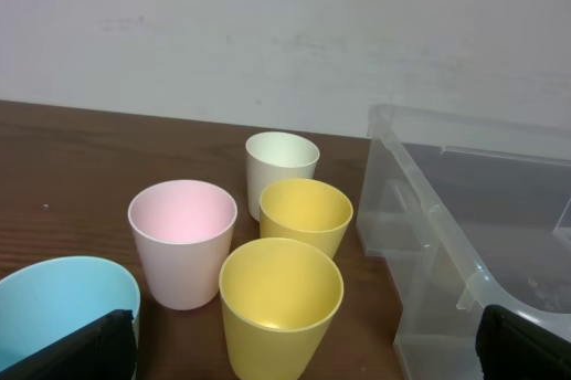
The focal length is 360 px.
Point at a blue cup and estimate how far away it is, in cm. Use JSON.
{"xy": [62, 292], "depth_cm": 20.8}
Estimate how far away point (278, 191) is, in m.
0.304
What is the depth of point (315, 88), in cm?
57.3
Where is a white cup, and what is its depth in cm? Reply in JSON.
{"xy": [283, 154], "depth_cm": 39.0}
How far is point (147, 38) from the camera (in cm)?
51.1
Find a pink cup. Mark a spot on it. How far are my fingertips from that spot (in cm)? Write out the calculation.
Where the fingertips would meet: pixel (296, 326), depth ≈ 9.5 cm
Pink cup: pixel (182, 211), depth ≈ 29.4 cm
Forward = object depth - fingertip depth = 29.4 - 9.5 = 19.9 cm
Right of the fingertips ≈ -9.5 cm
Down from the fingertips ≈ -2.4 cm
Straight-line distance = √(forward² + right² + down²) = √(19.9² + (-9.5)² + (-2.4)²) = 22.2 cm
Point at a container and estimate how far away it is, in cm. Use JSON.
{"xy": [504, 206], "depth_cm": 44.3}
